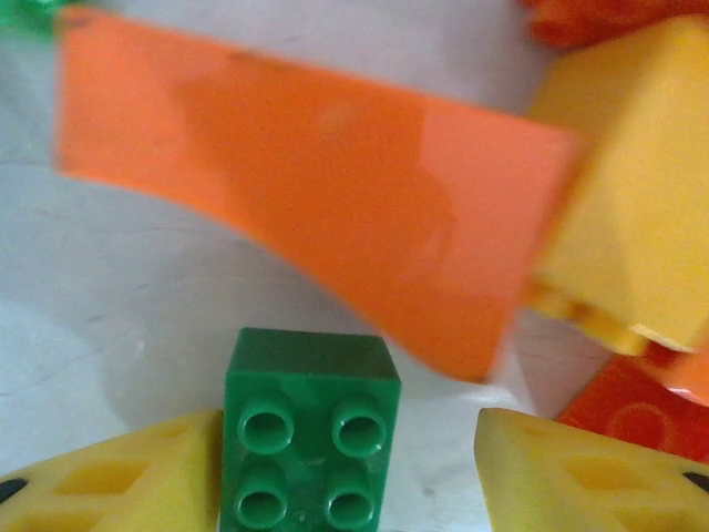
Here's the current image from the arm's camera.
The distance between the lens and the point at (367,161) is 0.06 m.
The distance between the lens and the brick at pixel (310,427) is 0.08 m.
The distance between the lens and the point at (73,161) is 0.05 m.
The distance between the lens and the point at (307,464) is 0.08 m.
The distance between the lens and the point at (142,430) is 0.08 m.
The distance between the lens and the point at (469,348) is 0.06 m.
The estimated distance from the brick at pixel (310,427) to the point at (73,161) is 0.05 m.
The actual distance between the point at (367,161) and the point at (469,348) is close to 0.03 m.
